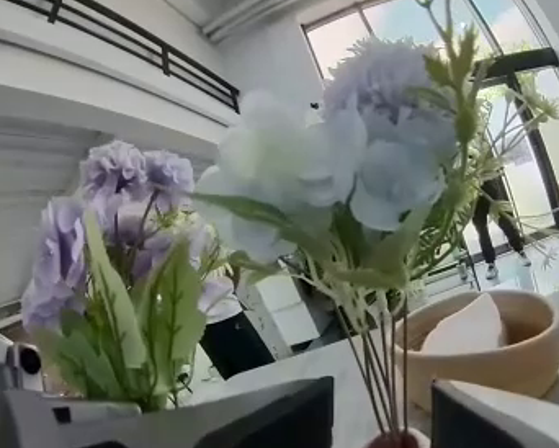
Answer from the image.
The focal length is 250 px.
- Looking at this photo, is the point at x=223, y=324 farther from the camera than the point at x=491, y=84? True or false?
- False.
- Which would the camera see as farther away: the point at x=330, y=350 or the point at x=389, y=94? Answer in a sentence.
- In terms of distance to the camera, between the point at x=330, y=350 and the point at x=389, y=94 the larger belongs to the point at x=330, y=350.
- depth from camera for the point at x=532, y=151
Answer in centimetres. Answer in a sentence.
- The estimated depth of the point at x=532, y=151 from the camera is 202 centimeters.
- Depth of the point at x=384, y=121 from the viewer (centimetres)? Answer in a sentence.
- The distance between the lens and the point at x=384, y=121 is 8 centimeters.
